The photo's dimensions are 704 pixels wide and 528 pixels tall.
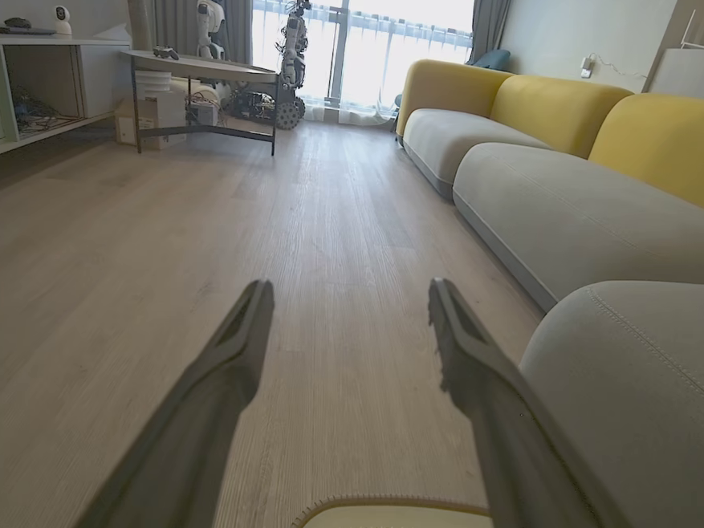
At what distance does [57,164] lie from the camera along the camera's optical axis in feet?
5.632

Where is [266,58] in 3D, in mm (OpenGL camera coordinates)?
(-774, 1859, -3477)

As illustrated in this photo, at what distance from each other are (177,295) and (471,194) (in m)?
1.143

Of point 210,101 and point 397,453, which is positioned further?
point 210,101

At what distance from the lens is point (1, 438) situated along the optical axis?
24.00 inches

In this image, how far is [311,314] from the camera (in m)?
0.993

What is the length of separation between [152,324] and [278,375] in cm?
32.2

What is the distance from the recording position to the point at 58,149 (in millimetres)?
1903

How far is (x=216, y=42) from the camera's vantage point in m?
3.027

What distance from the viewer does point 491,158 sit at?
4.953 feet

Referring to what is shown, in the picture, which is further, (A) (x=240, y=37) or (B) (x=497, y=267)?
(A) (x=240, y=37)

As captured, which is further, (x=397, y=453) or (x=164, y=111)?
(x=164, y=111)

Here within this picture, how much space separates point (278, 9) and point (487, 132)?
98.59 inches

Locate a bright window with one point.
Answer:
(404, 30)

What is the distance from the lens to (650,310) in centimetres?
53.0

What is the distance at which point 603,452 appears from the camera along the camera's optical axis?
0.500 m

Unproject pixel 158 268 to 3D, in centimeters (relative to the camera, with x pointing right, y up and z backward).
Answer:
(-53.3, -1.1, -109.4)

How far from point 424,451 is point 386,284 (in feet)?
1.791
